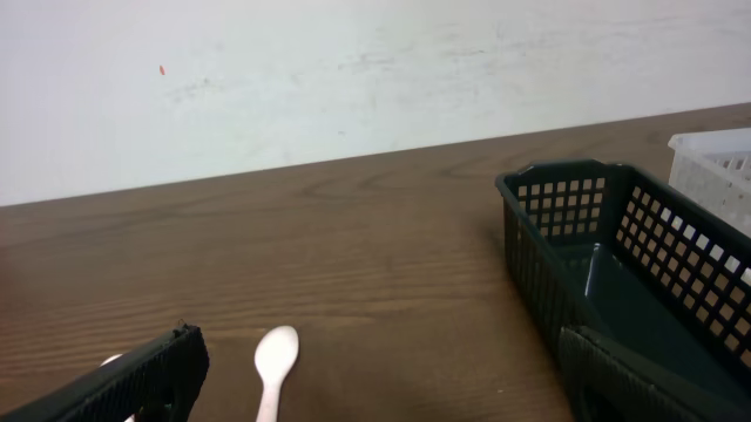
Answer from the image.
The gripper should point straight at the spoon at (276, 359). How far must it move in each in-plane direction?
7.7 cm left; 15.5 cm down
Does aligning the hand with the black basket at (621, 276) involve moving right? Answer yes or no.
yes
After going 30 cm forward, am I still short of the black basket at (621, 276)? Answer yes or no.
no
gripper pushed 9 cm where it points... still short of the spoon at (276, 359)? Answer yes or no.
yes
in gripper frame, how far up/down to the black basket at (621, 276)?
12.6 cm down
